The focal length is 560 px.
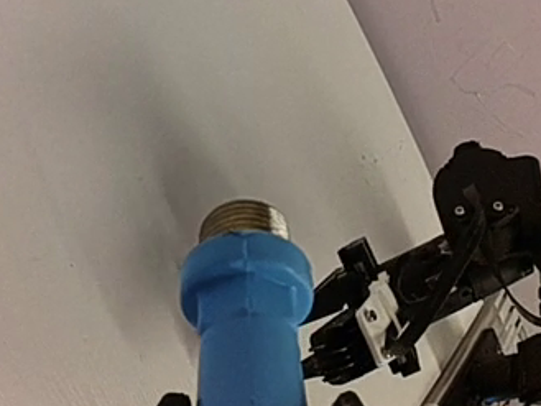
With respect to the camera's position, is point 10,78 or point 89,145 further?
point 89,145

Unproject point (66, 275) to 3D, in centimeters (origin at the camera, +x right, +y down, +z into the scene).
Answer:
(-14.4, 5.4, 38.0)

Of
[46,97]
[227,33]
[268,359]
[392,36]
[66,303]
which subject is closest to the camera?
[268,359]

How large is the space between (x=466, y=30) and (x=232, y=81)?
387mm

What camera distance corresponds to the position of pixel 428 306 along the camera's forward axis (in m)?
0.364

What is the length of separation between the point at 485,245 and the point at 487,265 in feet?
0.095

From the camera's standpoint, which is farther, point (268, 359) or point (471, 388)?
point (471, 388)

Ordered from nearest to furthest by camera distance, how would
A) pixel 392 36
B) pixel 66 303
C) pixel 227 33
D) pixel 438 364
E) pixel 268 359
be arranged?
pixel 268 359, pixel 66 303, pixel 227 33, pixel 438 364, pixel 392 36

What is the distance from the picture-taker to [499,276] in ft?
1.194

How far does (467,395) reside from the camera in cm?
68.9

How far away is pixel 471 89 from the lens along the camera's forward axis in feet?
2.525

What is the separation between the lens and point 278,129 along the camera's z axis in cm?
59.8

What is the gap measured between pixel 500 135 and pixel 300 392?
76.1 centimetres

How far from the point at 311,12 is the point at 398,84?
187mm

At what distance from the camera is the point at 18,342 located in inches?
13.38

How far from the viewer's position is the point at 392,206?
0.717 meters

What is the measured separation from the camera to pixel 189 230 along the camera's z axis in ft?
1.551

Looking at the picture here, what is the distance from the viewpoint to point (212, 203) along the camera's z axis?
1.642 feet

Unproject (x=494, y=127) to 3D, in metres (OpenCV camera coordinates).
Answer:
(0.327, -0.104, 0.768)

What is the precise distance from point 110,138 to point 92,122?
2.0 cm

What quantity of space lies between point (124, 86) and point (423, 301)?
30.1 cm

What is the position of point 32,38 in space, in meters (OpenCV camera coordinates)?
(-0.193, -0.128, 0.408)

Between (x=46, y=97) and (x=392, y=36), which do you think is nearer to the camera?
(x=46, y=97)
